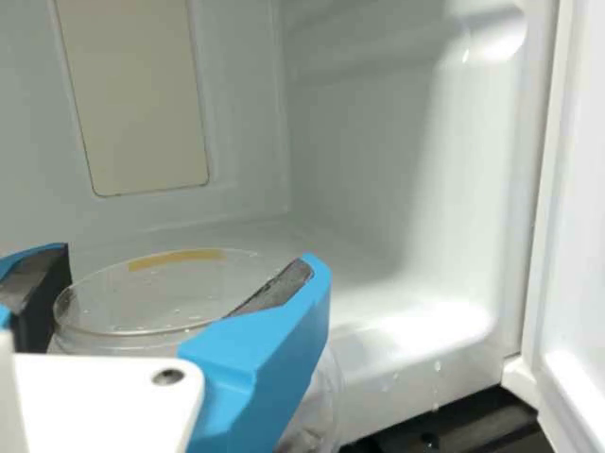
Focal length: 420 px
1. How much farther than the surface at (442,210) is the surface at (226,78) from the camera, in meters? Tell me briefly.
Looks like 0.140 m.
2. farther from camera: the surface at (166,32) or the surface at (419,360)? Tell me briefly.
The surface at (166,32), by depth.
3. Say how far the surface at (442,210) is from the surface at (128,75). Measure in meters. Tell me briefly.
About 0.273 m, straight-line.
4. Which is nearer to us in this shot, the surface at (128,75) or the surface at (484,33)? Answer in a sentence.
The surface at (484,33) sits closer.
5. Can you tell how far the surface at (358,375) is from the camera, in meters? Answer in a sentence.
That's 0.189 m.
